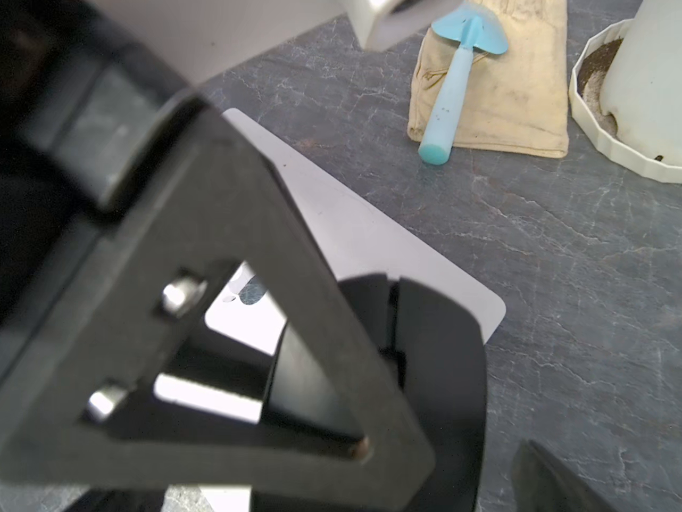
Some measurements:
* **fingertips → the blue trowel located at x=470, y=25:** 36.9 centimetres.
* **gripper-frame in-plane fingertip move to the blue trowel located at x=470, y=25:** Right 12.0 centimetres, up 12.2 centimetres.
